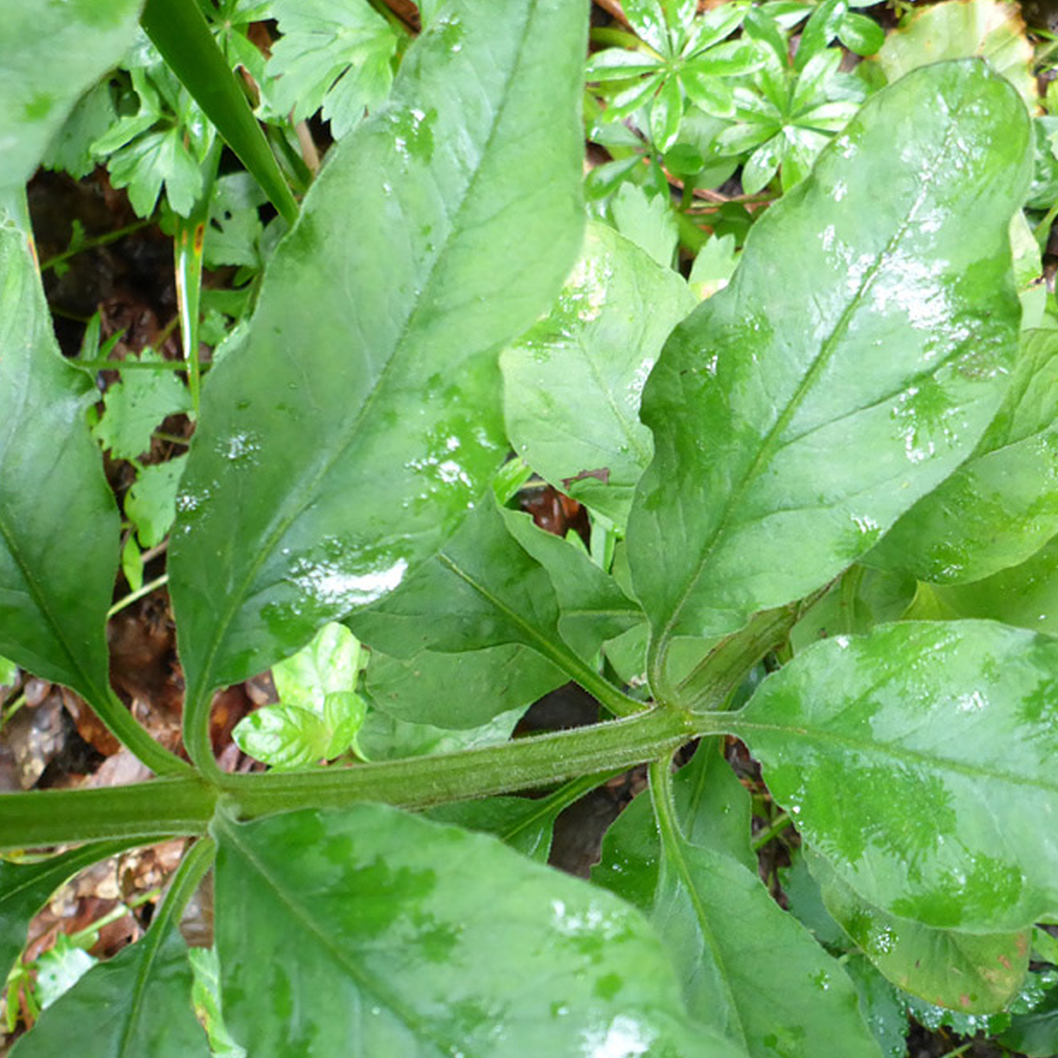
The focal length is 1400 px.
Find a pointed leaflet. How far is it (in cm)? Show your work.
Location: (835, 358)
Opposite edges: (658, 664), (996, 79)
Size in pixels = √((996 − 658)² + (664 − 79)²) = 676 px
Real size ≈ 10.0 cm
Depth = focal length × real size ÷ size in pixels = 1400 × 10.0 ÷ 676 = 20.7 cm
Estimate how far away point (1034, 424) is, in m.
0.25
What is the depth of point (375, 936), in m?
0.17
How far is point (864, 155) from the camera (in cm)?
19.8
